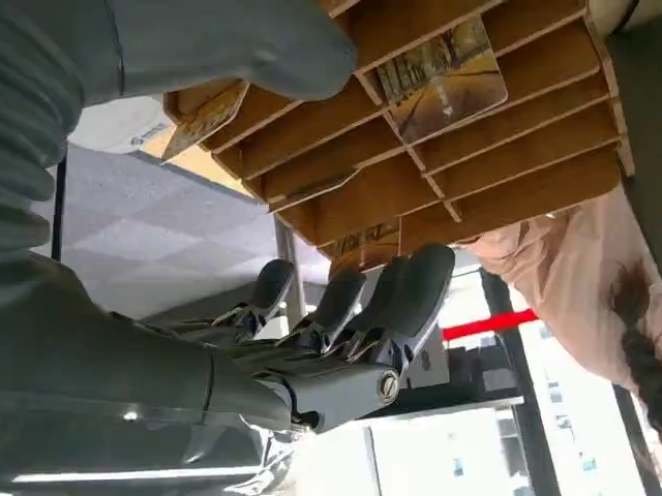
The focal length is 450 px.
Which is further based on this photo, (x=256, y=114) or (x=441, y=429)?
(x=441, y=429)

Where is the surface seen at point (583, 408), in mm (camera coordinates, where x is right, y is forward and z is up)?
(1741, 2972, -1108)

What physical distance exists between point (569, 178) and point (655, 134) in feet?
0.181

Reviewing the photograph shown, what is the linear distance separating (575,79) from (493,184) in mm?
75

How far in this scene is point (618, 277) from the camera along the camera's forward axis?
742mm

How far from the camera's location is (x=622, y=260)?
0.744 m

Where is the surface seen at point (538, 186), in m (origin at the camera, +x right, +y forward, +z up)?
(0.130, 0.274, 0.038)

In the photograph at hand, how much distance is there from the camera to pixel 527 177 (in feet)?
0.912

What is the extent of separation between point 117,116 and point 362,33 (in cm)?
18.3

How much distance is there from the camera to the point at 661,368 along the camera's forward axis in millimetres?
708

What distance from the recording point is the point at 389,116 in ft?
0.771

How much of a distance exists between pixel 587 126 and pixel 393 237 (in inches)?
4.99

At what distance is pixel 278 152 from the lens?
0.267 metres

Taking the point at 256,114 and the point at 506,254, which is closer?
the point at 256,114

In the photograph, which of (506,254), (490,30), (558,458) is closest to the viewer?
(490,30)

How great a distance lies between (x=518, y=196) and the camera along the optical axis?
0.279m

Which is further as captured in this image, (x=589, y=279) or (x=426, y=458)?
(x=426, y=458)

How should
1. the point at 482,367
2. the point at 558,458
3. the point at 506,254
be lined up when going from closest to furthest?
the point at 506,254 → the point at 482,367 → the point at 558,458

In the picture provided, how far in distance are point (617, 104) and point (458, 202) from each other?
0.360 feet

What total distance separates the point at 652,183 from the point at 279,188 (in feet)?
0.717

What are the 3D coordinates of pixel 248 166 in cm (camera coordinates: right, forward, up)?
(-5.0, 27.9, 5.0)

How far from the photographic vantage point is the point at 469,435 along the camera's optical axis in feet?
10.749

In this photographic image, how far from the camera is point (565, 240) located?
0.763 metres
